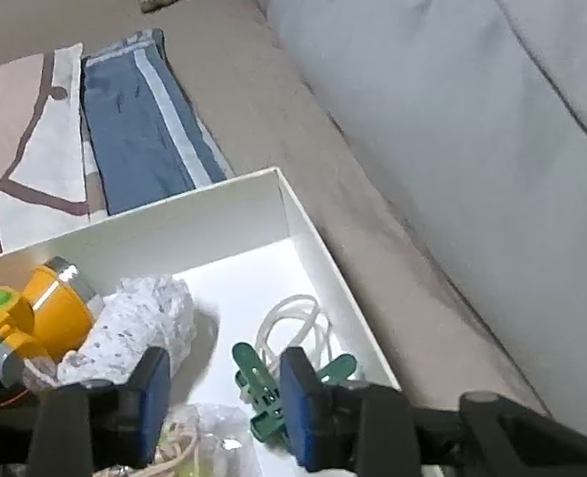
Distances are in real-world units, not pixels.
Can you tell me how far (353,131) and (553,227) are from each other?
0.522 ft

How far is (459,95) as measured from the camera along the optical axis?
11.23 inches

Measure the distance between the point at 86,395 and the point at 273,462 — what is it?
6.77 inches

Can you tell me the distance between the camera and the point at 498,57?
0.901 feet

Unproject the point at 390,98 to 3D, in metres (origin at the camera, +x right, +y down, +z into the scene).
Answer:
(0.056, -0.078, 0.320)

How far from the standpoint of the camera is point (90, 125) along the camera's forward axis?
42.9 centimetres

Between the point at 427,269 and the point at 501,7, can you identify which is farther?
the point at 427,269

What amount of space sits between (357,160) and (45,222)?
212 mm

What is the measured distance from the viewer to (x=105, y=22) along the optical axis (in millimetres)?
631

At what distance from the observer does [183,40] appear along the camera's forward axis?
0.566 meters

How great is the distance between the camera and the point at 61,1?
697mm

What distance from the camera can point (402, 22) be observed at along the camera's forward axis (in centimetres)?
33.1

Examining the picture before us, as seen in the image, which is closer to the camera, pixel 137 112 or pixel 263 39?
pixel 137 112

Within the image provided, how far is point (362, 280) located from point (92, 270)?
151 millimetres

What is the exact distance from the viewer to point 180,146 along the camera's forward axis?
16.01 inches

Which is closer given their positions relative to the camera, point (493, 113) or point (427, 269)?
point (493, 113)

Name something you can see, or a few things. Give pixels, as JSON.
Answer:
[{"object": "green clips", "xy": [269, 393]}]

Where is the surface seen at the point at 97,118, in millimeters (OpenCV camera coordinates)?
(-154, -95, 435)
